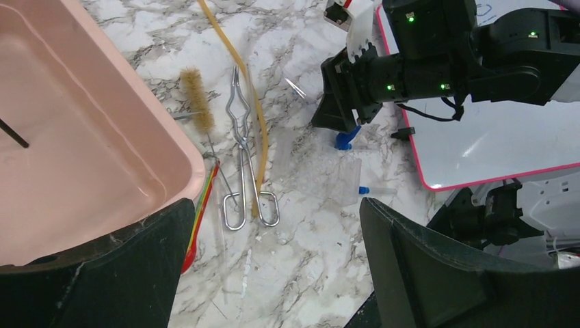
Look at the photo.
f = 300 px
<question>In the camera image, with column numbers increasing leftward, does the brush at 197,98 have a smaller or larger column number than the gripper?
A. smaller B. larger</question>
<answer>B. larger</answer>
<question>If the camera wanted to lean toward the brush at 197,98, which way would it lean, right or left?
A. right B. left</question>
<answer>B. left</answer>
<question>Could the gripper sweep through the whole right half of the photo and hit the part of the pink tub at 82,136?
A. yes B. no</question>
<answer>B. no</answer>
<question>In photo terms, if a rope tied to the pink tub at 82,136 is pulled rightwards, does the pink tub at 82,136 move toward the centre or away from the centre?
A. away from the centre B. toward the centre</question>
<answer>B. toward the centre</answer>
